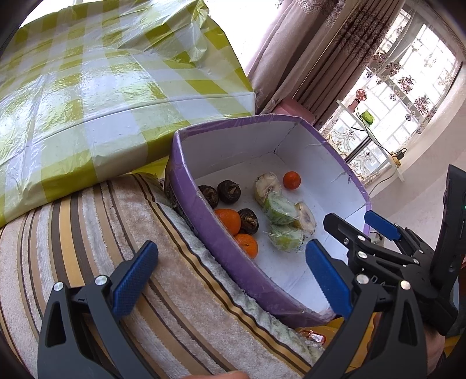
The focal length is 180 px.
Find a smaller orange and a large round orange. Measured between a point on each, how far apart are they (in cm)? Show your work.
Smaller orange: at (246, 241), depth ≈ 22.9 cm
Large round orange: at (230, 219), depth ≈ 23.3 cm
Gap across the image ≈ 3.7 cm
Depth gap = 23.3 − 22.9 = 0.4 cm
Straight-line distance = √(gap across the image² + depth gap²) = √(3.7² + 0.4²) = 3.7 cm
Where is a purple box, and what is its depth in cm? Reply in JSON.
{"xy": [238, 150], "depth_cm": 30.9}
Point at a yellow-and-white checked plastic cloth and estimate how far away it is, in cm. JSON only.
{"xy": [99, 83], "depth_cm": 17.5}
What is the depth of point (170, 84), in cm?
22.9
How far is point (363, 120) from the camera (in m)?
1.129
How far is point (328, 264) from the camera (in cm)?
7.8
